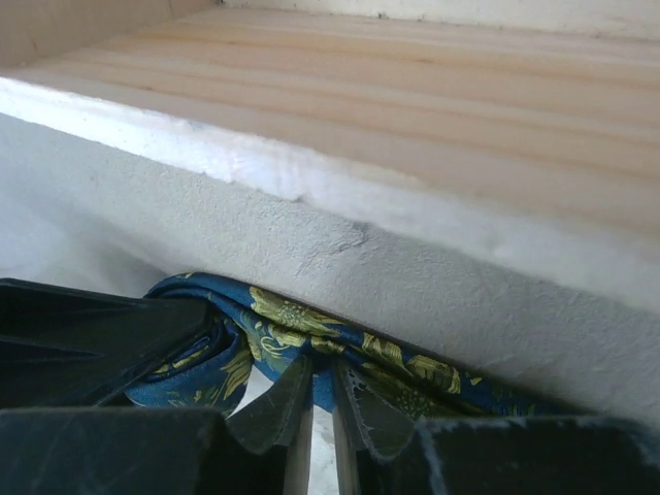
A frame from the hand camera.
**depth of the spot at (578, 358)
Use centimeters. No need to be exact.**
It's about 10 centimeters away.

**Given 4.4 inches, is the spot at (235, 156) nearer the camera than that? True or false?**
true

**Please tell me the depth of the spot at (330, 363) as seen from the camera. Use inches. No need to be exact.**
Its depth is about 6 inches.

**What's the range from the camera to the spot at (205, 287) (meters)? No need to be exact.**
Somewhere near 0.17 meters.

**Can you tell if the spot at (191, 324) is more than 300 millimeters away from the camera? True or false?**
false

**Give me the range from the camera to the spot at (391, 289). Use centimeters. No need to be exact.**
I'd say 12 centimeters.

